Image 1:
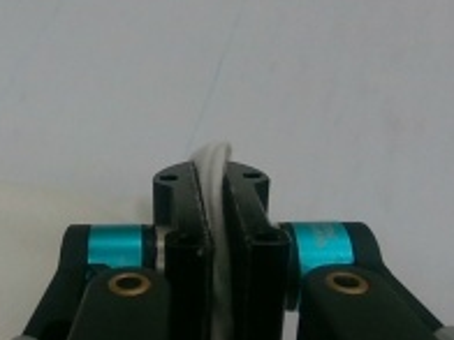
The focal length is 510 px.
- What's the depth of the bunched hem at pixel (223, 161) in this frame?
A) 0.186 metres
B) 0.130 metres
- B
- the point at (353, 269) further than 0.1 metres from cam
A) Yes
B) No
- B
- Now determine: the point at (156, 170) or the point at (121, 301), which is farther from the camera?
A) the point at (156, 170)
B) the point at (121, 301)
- A
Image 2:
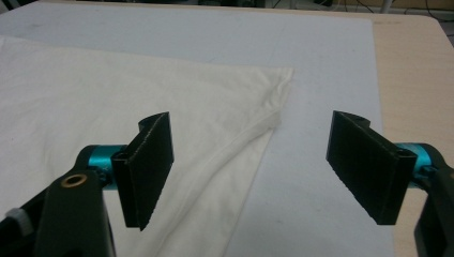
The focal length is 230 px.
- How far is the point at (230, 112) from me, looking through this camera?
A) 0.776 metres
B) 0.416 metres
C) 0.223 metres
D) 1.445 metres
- C
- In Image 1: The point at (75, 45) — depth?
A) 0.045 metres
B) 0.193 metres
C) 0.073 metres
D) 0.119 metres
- B
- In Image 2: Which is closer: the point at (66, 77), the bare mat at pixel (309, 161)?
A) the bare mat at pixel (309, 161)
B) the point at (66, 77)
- A
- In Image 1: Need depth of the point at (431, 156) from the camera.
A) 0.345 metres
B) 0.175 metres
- B
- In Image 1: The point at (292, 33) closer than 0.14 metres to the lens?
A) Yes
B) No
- B
